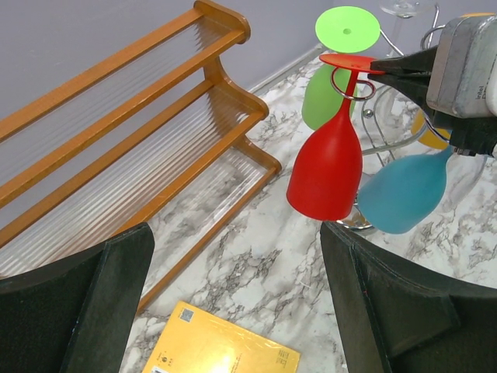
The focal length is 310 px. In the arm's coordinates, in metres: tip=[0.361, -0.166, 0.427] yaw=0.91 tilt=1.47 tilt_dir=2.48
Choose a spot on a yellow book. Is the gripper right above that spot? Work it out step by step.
Yellow book: pixel (199, 342)
Going straight down, the gripper lands at: (251, 343)
Gap right in the image ~ -0.082 m
Gap up in the image ~ 0.002 m
Image right, in the arm's axes = (cos(yaw), sin(yaw)) = (cos(0.91), sin(0.91)) = (0.614, 0.790)
Image up, in the arm's axes = (-sin(yaw), cos(yaw)) = (-0.790, 0.614)
Move = gap right * image right + gap up * image up = -0.082 * (0.614, 0.790) + 0.002 * (-0.790, 0.614) = (-0.052, -0.064) m
Target = tip + move = (0.361, -0.166) + (-0.052, -0.064) = (0.309, -0.230) m
Length of the move = sqrt((-0.052)**2 + (-0.064)**2) = 0.082 m
Lined up (within 0.02 m)? 0.082 >= 0.02, so no
